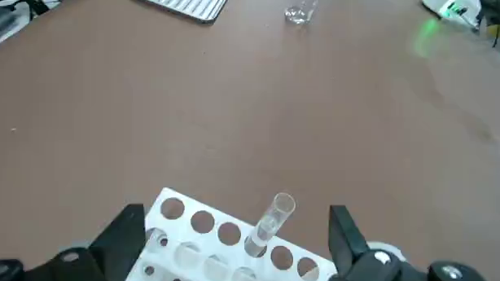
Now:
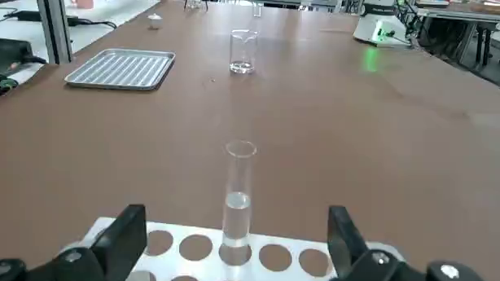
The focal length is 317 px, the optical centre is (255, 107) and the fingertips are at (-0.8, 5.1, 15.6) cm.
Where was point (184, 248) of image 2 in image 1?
[221, 231]
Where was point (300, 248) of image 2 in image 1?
[301, 256]
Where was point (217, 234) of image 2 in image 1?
[246, 227]
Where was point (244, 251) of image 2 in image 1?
[262, 248]
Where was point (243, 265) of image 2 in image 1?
[259, 258]
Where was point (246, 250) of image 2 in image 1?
[263, 248]
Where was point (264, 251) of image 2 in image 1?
[275, 250]
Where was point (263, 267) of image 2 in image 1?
[271, 263]
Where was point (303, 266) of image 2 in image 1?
[300, 271]
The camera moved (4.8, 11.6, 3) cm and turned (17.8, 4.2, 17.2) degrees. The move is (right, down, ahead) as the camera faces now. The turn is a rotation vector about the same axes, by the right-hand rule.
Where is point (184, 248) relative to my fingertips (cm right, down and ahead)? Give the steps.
In image 1: (221, 231)
Lens distortion: small
Without the rotation = (221, 231) rotated by (-17.8, -4.2, -17.2) degrees = (251, 375)
Parallax in y = 375 − 248 = 127 px
Pixels from centre = 375 − 107 = 268 px
Depth = (focal length × move down − pixels from centre × move ahead) / parallax = (317 × 11.6 − 268 × 3) / 127 = (3677.2 − 804) / 127 = 2873.2 / 127 = 22.6 cm
Right of the camera = (x − centre x) × depth / focal length = (184 − 255) × 22.6 / 317 = -5.1 cm
Down from the camera = (y − centre y) × depth / focal length = (248 − 107) × 22.6 / 317 = 10.1 cm
Offset = (right, down, depth) − fingertips = (-5.1, 10.1, 22.6) − (-0.8, 5.1, 15.6) = (-4.3, 5.0, 7.0) cm
If I closed now, would that point be between the fingertips? no
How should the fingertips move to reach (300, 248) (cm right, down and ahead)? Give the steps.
In image 1: (301, 256)
Lens distortion: small
Without the rotation = (301, 256) rotated by (-17.8, -4.2, -17.2) degrees = (352, 373)
Parallax in y = 373 − 248 = 125 px
Pixels from centre = 373 − 107 = 266 px
Depth = (focal length × move down − pixels from centre × move ahead) / parallax = (317 × 11.6 − 266 × 3) / 125 = (3677.2 − 798) / 125 = 2879.2 / 125 = 23.0 cm
Right of the camera ≈ 3.3 cm
Down from the camera ≈ 10.4 cm
Offset = (right, down, depth) − fingertips = (3.3, 10.4, 23.0) − (-0.8, 5.1, 15.6) = (4.1, 5.3, 7.4) cm
If I closed now, would that point be between the fingertips? no
